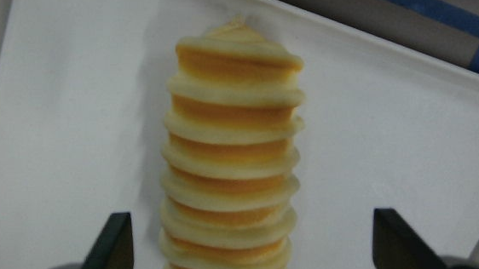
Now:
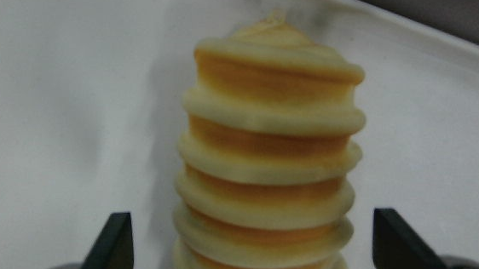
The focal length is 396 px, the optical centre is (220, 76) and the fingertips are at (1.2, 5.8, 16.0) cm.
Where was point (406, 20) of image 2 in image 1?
[336, 23]
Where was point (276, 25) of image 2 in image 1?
[237, 27]
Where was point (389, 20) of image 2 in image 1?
[323, 23]
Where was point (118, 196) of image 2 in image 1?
[114, 169]
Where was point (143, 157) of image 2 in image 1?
[135, 135]
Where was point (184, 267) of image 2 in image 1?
[169, 218]
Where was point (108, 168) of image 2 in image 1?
[106, 145]
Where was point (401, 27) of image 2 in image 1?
[333, 28]
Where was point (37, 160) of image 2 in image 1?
[48, 140]
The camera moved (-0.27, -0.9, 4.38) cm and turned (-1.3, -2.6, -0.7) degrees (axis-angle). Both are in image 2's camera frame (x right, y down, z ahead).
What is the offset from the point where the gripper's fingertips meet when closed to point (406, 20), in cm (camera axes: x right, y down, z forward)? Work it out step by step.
Same point in image 1: (336, 23)
Lens distortion: small
Corrected for the turn = (336, 23) rotated by (1.3, 2.6, 0.7) degrees = (357, 15)
Disparity in x = 357 - 406 = -49 px
Pixels from centre = 357 - 220 = 137 px
Depth = (focal length * move right - pixels from centre * move ahead) / disparity = (396 * (-0.27) - 137 * 4.38) / (-49) = (-106.92 - 600.06) / (-49) = -706.98 / (-49) = 14.4 cm
Right of the camera = (x - centre x) * depth / focal length = (406 - 220) * 14.4 / 396 = 6.8 cm
Down from the camera = (y - centre y) * depth / focal length = (20 - 76) * 14.4 / 396 = -2.0 cm
Offset = (right, down, depth) - fingertips = (6.8, -2.0, 14.4) - (1.2, 5.8, 16.0) = (5.6, -7.8, -1.6) cm
Between the fingers? no
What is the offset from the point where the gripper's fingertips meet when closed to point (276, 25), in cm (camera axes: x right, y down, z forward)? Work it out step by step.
Same point in image 1: (237, 27)
Lens distortion: small
Corrected for the turn = (237, 27) rotated by (1.3, 2.6, 0.7) degrees = (256, 18)
Disparity in x = 256 - 276 = -20 px
Pixels from centre = 256 - 220 = 36 px
Depth = (focal length * move right - pixels from centre * move ahead) / disparity = (396 * (-0.27) - 36 * 4.38) / (-20) = (-106.92 - 157.68) / (-20) = -264.6 / (-20) = 13.2 cm
Right of the camera = (x - centre x) * depth / focal length = (276 - 220) * 13.2 / 396 = 1.9 cm
Down from the camera = (y - centre y) * depth / focal length = (25 - 76) * 13.2 / 396 = -1.7 cm
Offset = (right, down, depth) - fingertips = (1.9, -1.7, 13.2) - (1.2, 5.8, 16.0) = (0.7, -7.5, -2.8) cm
Between the fingers? no
